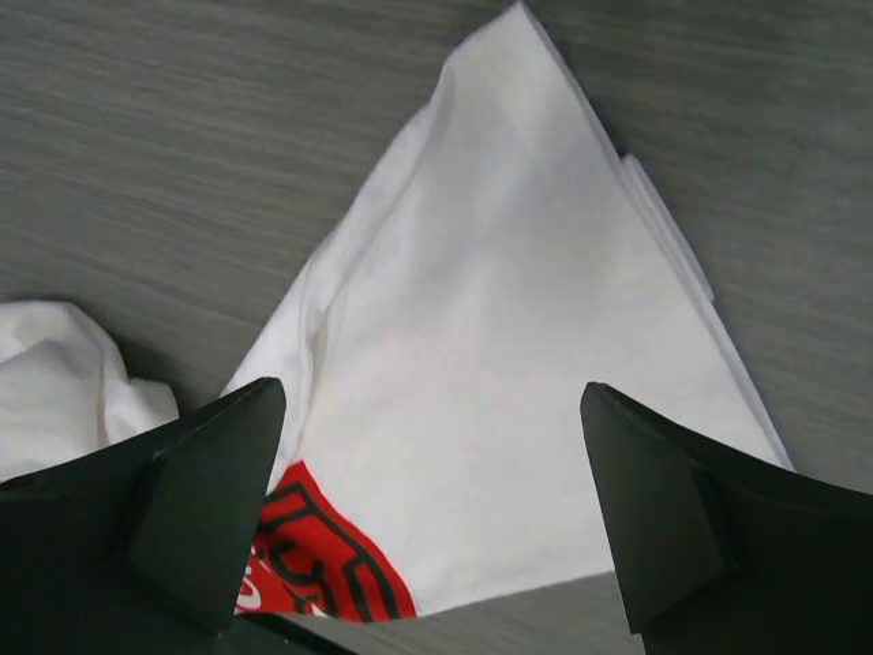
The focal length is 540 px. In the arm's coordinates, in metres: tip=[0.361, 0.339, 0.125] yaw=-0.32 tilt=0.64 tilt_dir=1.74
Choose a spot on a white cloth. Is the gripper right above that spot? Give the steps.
White cloth: at (508, 266)
Where the gripper would land: (509, 297)
Error right in the picture ≈ -0.001 m
Error up in the picture ≈ 0.015 m
Picture right, in the arm's axes = (cos(yaw), sin(yaw)) = (cos(-0.32), sin(-0.32)) = (0.949, -0.315)
Picture up, in the arm's axes = (-sin(yaw), cos(yaw)) = (0.315, 0.949)
Move = error right × picture right + error up × picture up = -0.001 × (0.949, -0.315) + 0.015 × (0.315, 0.949) = (0.004, 0.015) m
Target = tip + move = (0.361, 0.339) + (0.004, 0.015) = (0.365, 0.354) m
Length of the move = √(0.004² + 0.015²) = 0.016 m
Lined up (within 0.02 m)? 0.016 < 0.02, so yes
